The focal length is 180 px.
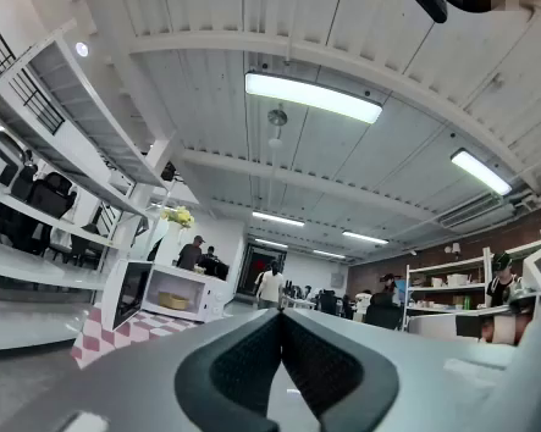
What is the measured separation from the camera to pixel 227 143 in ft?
9.177

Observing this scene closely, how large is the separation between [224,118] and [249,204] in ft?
8.757

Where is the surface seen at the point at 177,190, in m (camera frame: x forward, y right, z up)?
(4.928, -2.617, 0.711)

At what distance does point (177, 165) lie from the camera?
10.546ft

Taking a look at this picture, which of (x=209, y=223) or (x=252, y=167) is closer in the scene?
(x=252, y=167)

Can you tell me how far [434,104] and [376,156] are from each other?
1.120 m

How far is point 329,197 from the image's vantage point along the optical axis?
3.512 m

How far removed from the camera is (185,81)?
1.830 metres

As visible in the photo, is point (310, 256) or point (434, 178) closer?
point (434, 178)

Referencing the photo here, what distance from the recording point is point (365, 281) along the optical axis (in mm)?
4721

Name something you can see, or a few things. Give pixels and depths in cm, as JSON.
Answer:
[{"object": "container", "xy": [177, 300], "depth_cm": 84.3}]

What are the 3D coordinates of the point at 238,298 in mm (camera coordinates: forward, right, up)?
(5246, -976, -2481)

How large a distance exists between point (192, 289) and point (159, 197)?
4800 millimetres

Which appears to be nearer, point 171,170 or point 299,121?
point 299,121

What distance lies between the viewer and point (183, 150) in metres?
3.085

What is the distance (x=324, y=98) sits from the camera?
1.348 metres

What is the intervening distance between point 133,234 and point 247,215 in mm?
3114

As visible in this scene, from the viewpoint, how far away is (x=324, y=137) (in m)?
2.214
